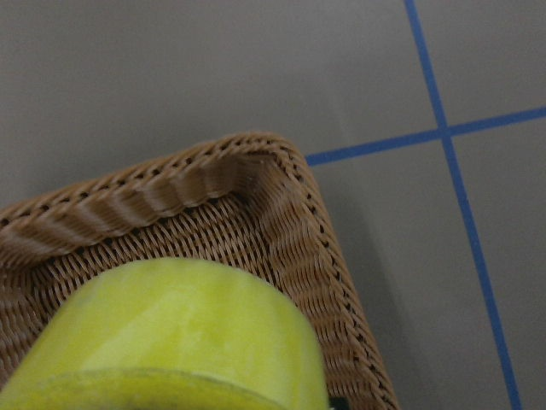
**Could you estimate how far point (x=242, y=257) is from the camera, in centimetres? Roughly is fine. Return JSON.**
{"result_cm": 31}

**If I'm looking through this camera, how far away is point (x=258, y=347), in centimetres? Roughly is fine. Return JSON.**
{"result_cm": 13}

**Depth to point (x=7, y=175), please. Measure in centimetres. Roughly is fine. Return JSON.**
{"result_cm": 30}

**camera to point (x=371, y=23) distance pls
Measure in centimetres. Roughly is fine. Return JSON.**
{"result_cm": 36}

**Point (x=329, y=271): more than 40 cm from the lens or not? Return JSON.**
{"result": false}

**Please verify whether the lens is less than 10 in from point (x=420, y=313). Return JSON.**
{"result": false}

